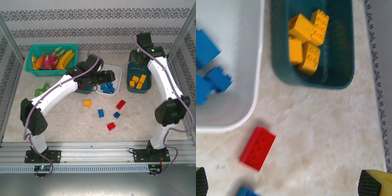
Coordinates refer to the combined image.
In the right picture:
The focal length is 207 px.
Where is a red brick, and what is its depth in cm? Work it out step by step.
Position in the image: (258, 148)
Edge pixels: (248, 166), (266, 129)
Size in the image = sqrt((266 - 248)**2 + (166 - 129)**2) = 41 px
True size ~ 6.3 cm
Depth = focal length * true size / size in the image = 207 * 6.3 / 41 = 31.8 cm
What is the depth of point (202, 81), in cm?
26.8
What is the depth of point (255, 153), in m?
0.32
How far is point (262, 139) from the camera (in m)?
0.33
